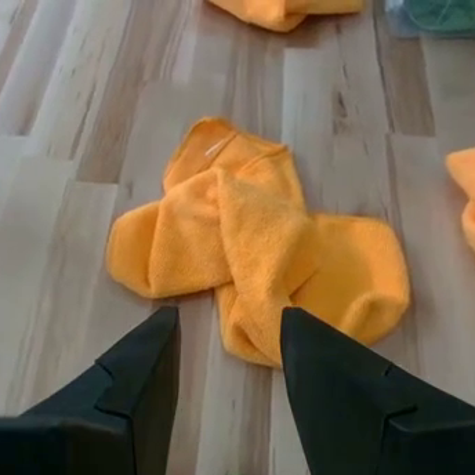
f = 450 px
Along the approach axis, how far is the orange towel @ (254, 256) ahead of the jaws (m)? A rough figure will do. Measured along the approach axis, the fingertips are short of the orange towel @ (254, 256) by 0.17m.
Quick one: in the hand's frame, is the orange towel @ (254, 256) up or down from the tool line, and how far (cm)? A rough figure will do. The TCP, moving up or down in the gripper frame to center on the orange towel @ (254, 256), needs to go 4cm down.
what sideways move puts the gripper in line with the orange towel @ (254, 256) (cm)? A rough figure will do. The left-right offset of the orange towel @ (254, 256) with respect to the end effector is 3cm right.
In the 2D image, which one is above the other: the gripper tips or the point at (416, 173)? In the 2D image, the point at (416, 173) is above the gripper tips.
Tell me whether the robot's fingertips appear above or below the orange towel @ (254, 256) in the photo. In the photo, the robot's fingertips are below the orange towel @ (254, 256).
